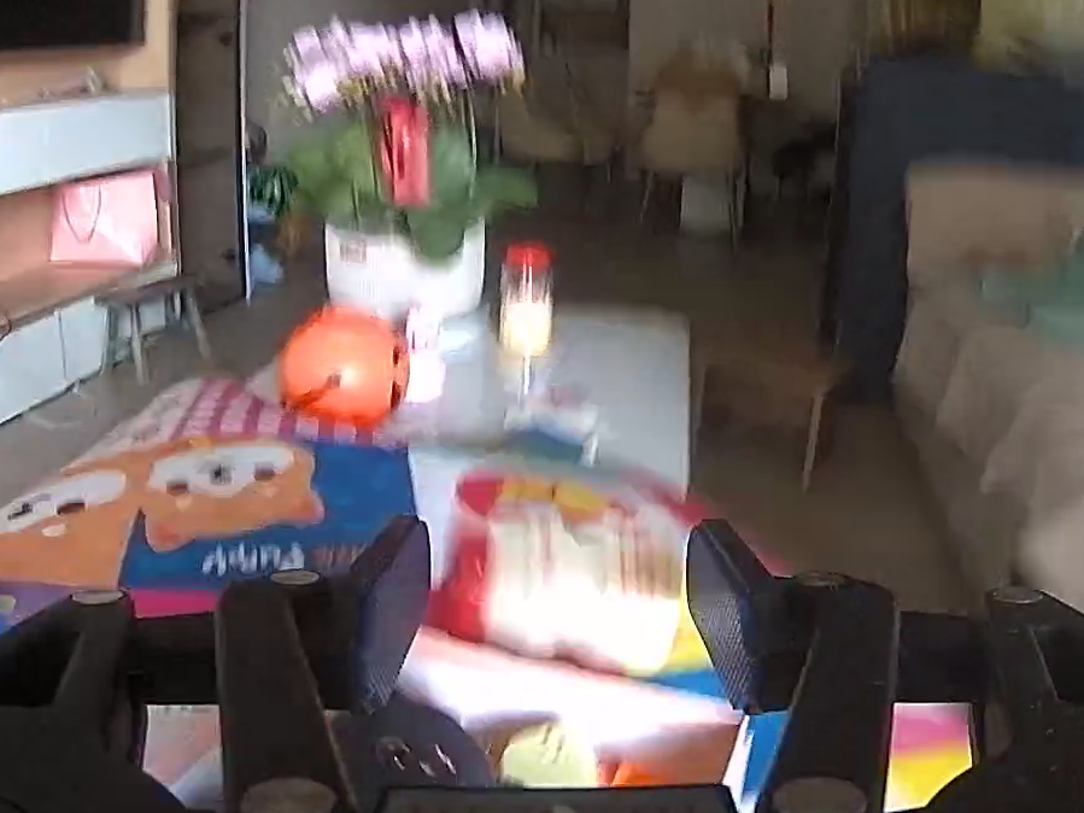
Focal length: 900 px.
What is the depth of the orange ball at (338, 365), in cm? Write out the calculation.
Physical span ≈ 15.2 cm
Endpoints: (282, 347), (405, 388)
Apparent span = √((405 − 282)² + (388 − 347)²) = 130 px
Distance = focal length × physical span / apparent span = 900 × 15.2 / 130 = 105.2 cm
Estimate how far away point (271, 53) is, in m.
3.168
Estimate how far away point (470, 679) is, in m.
0.364
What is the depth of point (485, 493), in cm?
63.6
